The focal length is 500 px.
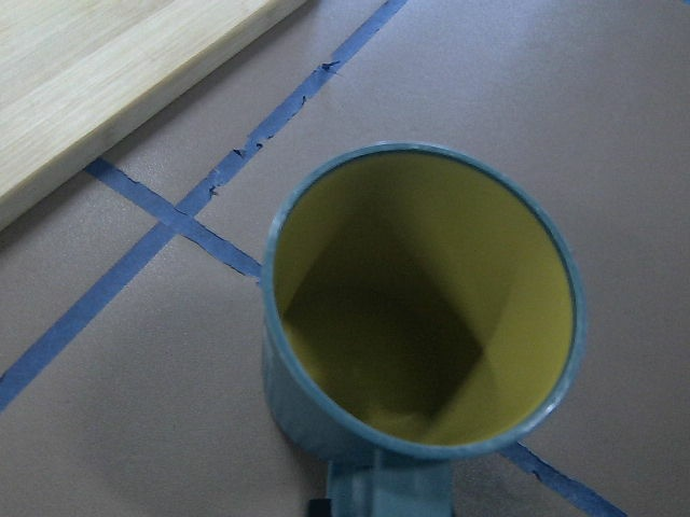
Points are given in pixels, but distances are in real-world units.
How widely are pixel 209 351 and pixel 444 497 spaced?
116 millimetres

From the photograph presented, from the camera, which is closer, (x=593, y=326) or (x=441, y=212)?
(x=441, y=212)

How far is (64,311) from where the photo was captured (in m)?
0.20

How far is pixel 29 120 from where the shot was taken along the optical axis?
0.21 m

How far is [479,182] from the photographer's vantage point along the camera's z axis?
14.6 cm

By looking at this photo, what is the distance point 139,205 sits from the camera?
221mm

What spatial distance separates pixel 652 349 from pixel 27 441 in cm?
26.6

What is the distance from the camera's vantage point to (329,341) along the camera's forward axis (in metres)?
0.21

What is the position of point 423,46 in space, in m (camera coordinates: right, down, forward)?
(0.047, -0.130, 0.304)

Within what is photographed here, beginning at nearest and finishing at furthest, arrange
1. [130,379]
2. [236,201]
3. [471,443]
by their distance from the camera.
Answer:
1. [471,443]
2. [130,379]
3. [236,201]

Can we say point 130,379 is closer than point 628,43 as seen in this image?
Yes

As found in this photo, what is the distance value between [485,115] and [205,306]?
19.0cm

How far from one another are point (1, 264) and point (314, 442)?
0.14 meters

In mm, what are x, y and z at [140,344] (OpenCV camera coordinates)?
(-80, 32, 195)

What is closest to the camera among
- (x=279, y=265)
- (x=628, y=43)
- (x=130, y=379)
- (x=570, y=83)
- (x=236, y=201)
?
(x=279, y=265)

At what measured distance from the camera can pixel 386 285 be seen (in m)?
0.21

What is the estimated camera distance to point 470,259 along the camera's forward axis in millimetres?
169

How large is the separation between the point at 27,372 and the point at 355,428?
142 millimetres

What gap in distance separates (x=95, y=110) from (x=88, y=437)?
0.14m

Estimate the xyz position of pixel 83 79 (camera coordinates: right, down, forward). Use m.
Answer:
(-0.120, -0.084, 0.229)

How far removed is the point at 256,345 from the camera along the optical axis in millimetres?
204

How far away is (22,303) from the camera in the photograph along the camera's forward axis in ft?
0.63

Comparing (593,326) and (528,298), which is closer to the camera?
(528,298)
